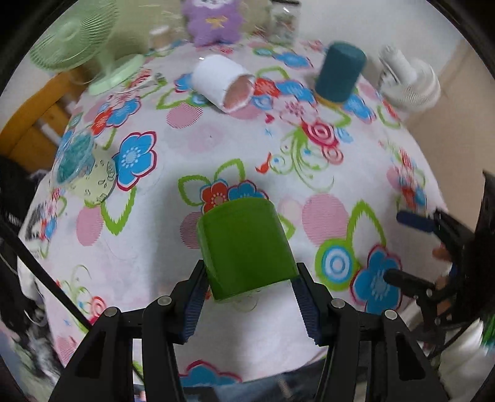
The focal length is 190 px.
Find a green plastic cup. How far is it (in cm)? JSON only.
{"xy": [244, 247], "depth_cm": 8.9}
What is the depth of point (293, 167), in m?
0.209
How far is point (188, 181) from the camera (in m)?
0.201
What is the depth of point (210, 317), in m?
0.159
